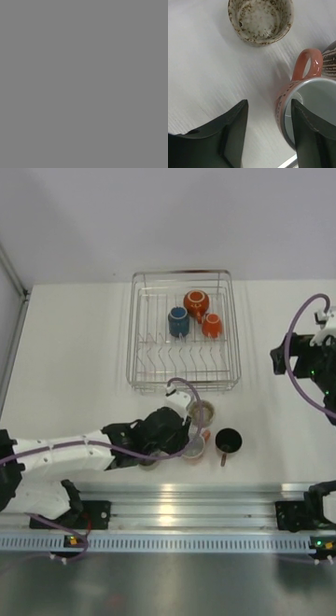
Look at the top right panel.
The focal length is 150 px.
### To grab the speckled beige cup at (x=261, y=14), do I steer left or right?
Should be left.

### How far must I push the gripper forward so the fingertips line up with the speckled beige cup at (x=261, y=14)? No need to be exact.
The speckled beige cup at (x=261, y=14): 11 cm.

